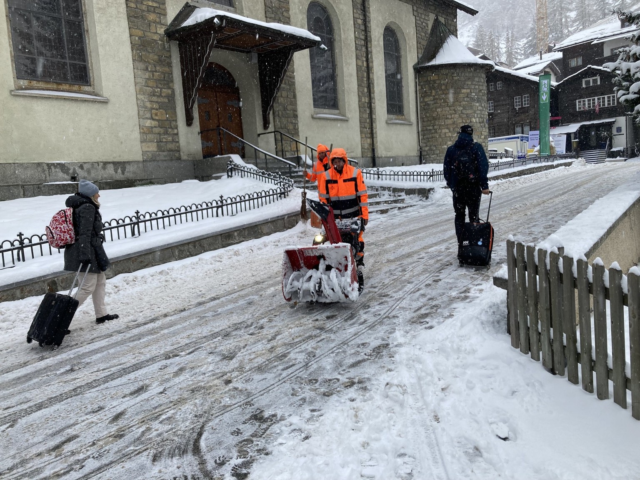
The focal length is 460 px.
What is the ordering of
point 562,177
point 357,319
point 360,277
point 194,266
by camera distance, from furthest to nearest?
point 562,177 → point 194,266 → point 360,277 → point 357,319

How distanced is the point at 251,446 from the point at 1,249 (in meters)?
5.30

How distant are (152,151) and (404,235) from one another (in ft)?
25.3

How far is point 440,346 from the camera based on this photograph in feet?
12.8

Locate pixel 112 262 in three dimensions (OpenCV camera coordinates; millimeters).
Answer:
(-3153, 345, 7020)

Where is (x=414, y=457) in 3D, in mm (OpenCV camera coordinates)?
(530, 1223, 2594)

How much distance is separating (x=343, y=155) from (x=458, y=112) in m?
18.7

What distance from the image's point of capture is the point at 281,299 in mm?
5781

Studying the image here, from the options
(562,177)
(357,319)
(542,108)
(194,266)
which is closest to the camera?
(357,319)

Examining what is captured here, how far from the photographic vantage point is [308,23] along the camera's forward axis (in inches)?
703

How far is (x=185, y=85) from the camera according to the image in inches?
528

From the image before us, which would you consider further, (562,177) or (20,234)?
(562,177)

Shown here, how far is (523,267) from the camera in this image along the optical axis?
3.58m

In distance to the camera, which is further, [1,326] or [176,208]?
[176,208]

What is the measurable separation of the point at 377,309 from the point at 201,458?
2768 mm

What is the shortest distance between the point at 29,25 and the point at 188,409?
11.7 m

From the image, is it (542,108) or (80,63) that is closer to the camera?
(80,63)

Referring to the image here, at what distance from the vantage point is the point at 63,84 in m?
11.6

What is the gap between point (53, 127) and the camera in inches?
438

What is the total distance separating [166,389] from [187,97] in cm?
1154

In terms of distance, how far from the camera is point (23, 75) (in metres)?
10.9

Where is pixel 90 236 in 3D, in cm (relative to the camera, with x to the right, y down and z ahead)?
(-263, -5, 528)

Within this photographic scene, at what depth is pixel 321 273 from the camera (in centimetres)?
514
